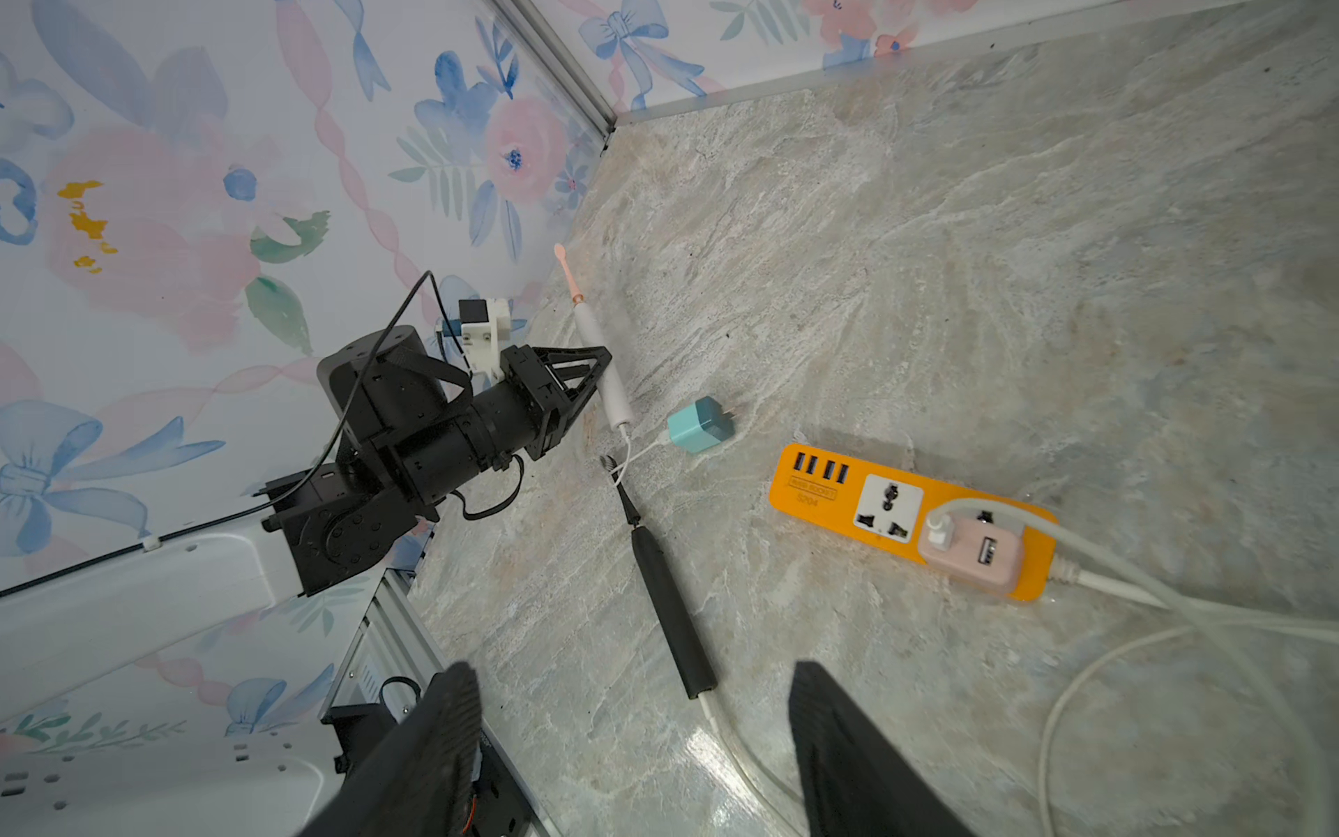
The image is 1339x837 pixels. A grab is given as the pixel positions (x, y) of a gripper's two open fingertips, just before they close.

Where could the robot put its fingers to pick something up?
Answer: [[686, 458], [723, 398]]

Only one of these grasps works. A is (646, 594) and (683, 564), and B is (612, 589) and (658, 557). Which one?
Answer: A

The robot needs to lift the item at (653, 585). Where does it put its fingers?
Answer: [[656, 645], [694, 566]]

